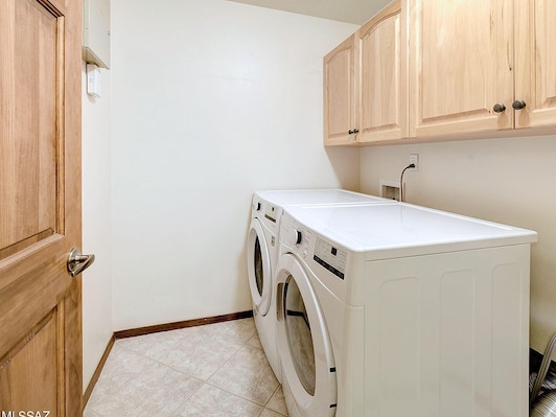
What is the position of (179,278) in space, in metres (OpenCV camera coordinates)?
(-0.70, 0.50, 2.38)

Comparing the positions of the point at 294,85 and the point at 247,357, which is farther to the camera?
the point at 294,85

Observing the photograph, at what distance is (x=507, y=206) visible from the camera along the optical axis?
1374 mm

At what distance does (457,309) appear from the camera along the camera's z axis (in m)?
0.96

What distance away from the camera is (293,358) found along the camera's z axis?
1.38 metres

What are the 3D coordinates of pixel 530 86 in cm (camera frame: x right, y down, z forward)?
(79, -38, 99)

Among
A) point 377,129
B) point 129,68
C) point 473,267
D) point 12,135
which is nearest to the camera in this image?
point 12,135

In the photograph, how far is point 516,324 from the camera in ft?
3.40

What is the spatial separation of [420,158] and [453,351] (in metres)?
1.29

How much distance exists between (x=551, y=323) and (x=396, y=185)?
120 centimetres

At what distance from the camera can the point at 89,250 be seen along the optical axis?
1775mm

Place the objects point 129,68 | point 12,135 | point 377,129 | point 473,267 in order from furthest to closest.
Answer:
1. point 129,68
2. point 377,129
3. point 473,267
4. point 12,135

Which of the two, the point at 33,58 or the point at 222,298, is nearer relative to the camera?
the point at 33,58

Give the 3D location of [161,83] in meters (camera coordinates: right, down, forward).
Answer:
(-0.77, -0.84, 2.25)

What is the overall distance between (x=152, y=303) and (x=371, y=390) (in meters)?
1.84

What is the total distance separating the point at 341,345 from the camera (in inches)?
35.0

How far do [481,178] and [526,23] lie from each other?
708 mm

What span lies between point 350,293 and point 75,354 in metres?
0.82

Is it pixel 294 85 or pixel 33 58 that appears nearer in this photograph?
pixel 33 58

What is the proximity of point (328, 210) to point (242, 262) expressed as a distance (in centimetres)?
113

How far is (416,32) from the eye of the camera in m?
1.47

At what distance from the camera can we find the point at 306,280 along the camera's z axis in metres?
1.11

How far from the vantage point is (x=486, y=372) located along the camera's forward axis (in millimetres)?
998
